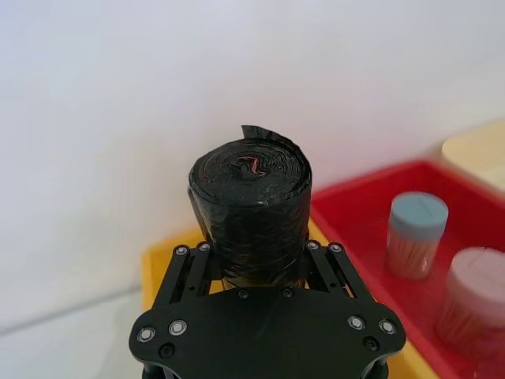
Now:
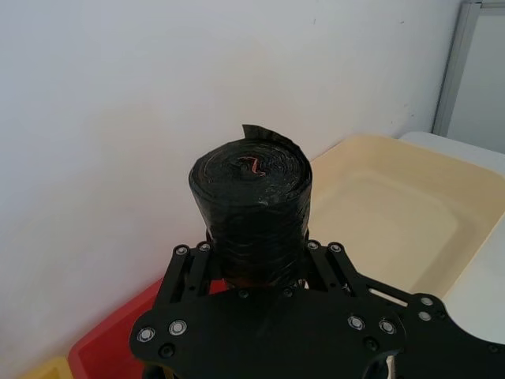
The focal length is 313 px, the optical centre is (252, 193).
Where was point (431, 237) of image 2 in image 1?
out of view
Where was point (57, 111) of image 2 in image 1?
out of view
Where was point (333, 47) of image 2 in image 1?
out of view
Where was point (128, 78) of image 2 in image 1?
out of view
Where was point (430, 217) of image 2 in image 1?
out of view
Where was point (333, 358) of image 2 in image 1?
on the gripper
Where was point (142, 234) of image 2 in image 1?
[381, 115]
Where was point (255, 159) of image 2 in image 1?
moved
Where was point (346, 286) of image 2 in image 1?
on the gripper
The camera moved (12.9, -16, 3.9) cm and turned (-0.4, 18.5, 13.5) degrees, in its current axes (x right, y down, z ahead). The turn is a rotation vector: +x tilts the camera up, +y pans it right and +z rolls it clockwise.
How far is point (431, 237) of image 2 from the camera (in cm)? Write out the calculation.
In image 1: out of view, so can't triangulate
Estimated depth ≈ 44.4 cm
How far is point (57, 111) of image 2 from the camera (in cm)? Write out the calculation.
In image 1: out of view, so can't triangulate
Estimated depth ≈ 25.3 cm
